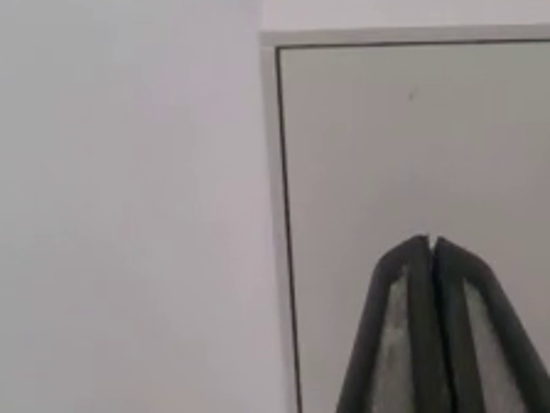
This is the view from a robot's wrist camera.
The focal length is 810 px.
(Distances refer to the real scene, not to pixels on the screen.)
What is the distance between the spot at pixel (416, 148) and the spot at pixel (6, 55), measured point to point? Answer in a sentence. I get 40.7 cm.
Not the pixel distance, the real one: how far is the spot at pixel (401, 119) from the spot at pixel (219, 293)? Answer in a sentence. That's roughly 42.9 cm.
What depth would a depth sensor at the camera report for the spot at pixel (6, 55)? Tell me briefly. Somewhere near 73.6 cm.
Report the point-to-point distance between the spot at pixel (20, 251) and the spot at pixel (406, 212). Tell me briefly. roughly 46.6 cm
The spot at pixel (219, 293) is how far from the camera? Answer in a sentence. That's 86.2 cm.
How far into the scene is the spot at pixel (440, 13), counting from the camera? Answer in a sentence. It's 46.8 cm away.
